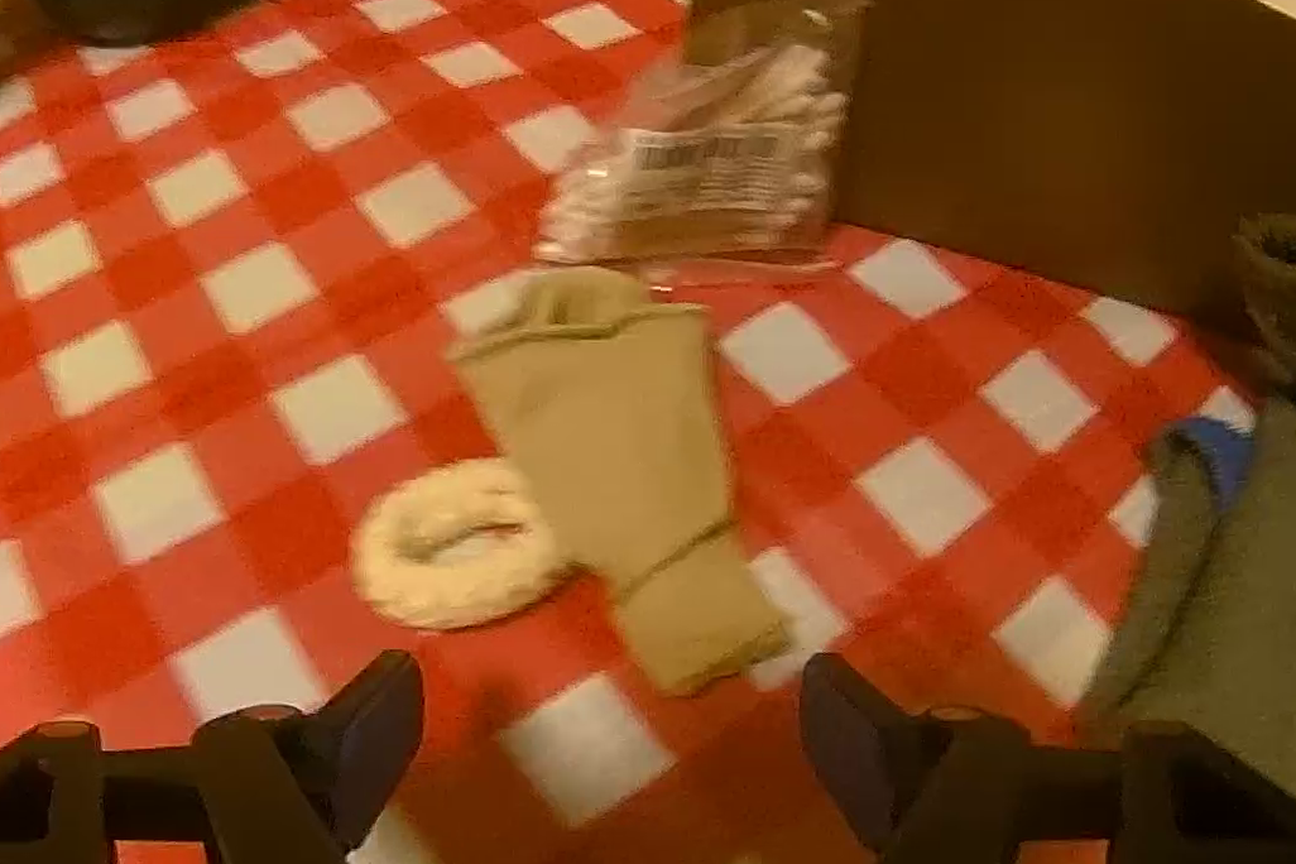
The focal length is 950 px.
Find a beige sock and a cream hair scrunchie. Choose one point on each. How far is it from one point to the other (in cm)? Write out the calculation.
Beige sock: pixel (588, 387), depth ≈ 21.3 cm
Cream hair scrunchie: pixel (404, 575), depth ≈ 19.9 cm
Difference in the image plane ≈ 5.7 cm
Depth difference = 21.3 − 19.9 = 1.4 cm
Straight-line distance = √(difference in the image plane² + depth difference²) = √(5.7² + 1.4²) = 5.9 cm
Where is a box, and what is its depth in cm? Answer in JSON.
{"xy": [1134, 33], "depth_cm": 20.2}
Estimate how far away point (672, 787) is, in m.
0.192
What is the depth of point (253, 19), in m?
0.336
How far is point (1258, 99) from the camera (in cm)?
20.2
